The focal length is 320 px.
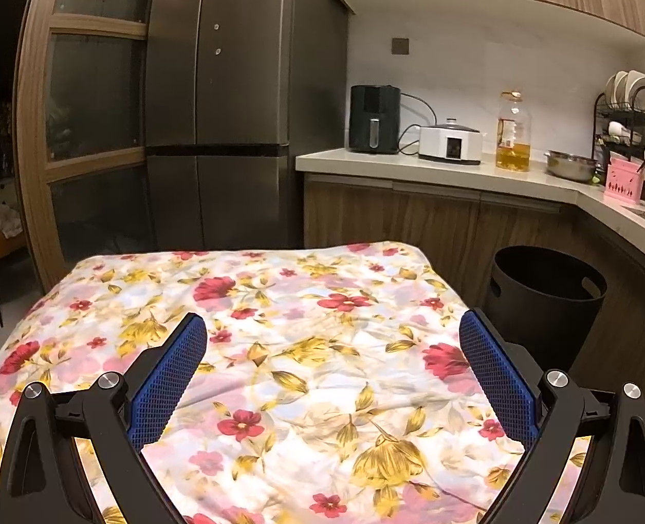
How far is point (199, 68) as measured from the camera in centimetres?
91.5

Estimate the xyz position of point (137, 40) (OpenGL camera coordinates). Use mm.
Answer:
(-870, 979, -975)

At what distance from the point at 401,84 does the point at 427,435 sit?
149.1 centimetres

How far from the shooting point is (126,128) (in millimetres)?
1142

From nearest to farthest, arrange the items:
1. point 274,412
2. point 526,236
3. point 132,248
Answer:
point 274,412
point 526,236
point 132,248

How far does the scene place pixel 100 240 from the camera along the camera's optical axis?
113.1cm

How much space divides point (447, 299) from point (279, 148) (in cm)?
70.5

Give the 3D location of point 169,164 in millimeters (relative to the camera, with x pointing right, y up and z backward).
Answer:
(-631, 385, -1130)

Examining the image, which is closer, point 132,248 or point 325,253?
point 325,253

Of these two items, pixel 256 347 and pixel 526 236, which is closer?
pixel 256 347

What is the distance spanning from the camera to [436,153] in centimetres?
110.2

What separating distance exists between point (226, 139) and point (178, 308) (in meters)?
0.75

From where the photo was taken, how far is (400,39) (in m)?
1.22

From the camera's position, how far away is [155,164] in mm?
1164

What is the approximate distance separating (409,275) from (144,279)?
50.0 centimetres

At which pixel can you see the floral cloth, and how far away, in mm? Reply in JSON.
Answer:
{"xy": [317, 365], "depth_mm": 354}

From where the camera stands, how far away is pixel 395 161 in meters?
1.01

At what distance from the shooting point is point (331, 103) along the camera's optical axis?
1263mm
